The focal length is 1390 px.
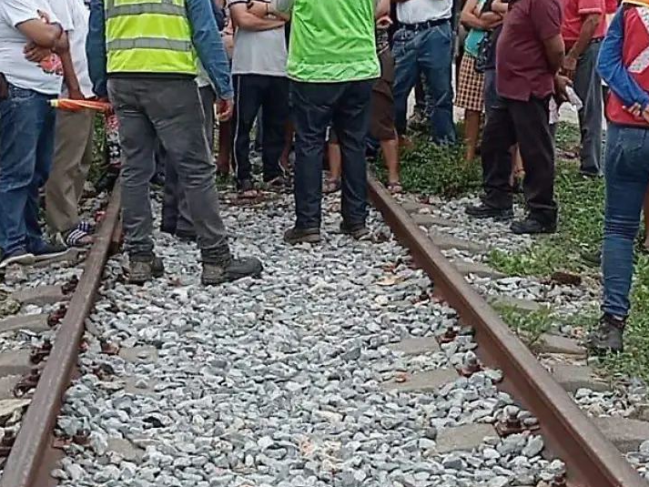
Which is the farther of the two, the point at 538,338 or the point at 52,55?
the point at 52,55

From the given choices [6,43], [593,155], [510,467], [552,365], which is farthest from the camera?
[593,155]

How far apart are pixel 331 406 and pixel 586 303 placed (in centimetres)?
194

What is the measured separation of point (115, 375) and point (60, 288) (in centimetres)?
164

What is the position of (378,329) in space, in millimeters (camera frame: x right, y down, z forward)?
(257, 405, 6634)

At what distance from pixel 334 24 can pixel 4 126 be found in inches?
79.7

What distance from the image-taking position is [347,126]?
28.5 ft

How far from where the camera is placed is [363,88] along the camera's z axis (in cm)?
864

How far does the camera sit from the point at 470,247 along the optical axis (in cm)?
822

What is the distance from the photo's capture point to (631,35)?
560cm

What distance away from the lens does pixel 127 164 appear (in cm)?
785

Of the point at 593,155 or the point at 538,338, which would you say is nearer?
the point at 538,338

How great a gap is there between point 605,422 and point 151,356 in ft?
7.13

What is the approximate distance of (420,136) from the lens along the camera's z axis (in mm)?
12705

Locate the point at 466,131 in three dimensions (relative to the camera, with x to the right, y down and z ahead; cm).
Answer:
(110, -87, 1077)

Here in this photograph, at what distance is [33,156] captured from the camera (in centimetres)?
798

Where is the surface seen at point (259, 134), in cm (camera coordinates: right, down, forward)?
(-50, -86, 1092)

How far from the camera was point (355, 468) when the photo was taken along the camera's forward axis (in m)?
4.83

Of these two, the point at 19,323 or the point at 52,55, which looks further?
the point at 52,55

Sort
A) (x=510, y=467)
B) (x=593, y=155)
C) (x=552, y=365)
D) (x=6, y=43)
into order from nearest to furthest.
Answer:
(x=510, y=467)
(x=552, y=365)
(x=6, y=43)
(x=593, y=155)

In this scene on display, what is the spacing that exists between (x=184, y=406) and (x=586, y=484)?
5.89 feet

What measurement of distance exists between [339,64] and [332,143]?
2448 millimetres

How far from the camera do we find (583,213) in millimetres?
9053
